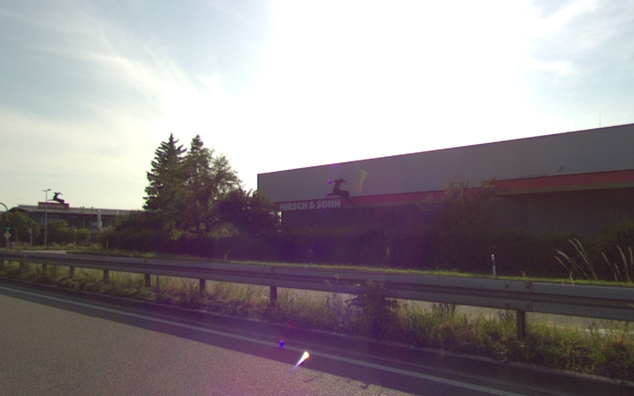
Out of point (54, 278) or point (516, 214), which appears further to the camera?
point (516, 214)

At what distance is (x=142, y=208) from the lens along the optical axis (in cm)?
6916

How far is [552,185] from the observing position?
105ft

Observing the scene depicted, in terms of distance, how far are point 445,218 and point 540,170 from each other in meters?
9.98

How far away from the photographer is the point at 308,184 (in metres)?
51.7

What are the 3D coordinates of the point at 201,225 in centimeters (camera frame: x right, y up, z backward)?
(-1193, -272, -5037)

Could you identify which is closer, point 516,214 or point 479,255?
point 479,255

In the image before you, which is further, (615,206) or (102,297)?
(615,206)

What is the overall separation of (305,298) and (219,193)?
4101cm

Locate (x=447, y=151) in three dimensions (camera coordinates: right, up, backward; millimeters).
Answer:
(10872, 3748, -41450)

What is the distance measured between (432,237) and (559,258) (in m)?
7.38

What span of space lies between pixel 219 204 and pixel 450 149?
66.0ft

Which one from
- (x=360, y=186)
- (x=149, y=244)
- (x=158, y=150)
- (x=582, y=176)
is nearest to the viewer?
(x=582, y=176)

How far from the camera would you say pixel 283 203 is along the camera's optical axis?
177 feet

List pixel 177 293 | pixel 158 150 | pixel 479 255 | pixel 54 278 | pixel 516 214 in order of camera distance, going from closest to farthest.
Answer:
1. pixel 177 293
2. pixel 54 278
3. pixel 479 255
4. pixel 516 214
5. pixel 158 150

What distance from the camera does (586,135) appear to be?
3459 cm

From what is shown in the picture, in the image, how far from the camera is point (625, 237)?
935 inches

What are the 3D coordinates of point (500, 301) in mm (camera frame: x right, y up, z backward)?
(2007, -1101, -5352)

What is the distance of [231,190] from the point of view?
142ft

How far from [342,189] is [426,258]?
18.5 m

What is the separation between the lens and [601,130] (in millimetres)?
33996

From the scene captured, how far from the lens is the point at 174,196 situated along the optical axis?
170ft

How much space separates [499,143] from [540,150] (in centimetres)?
314
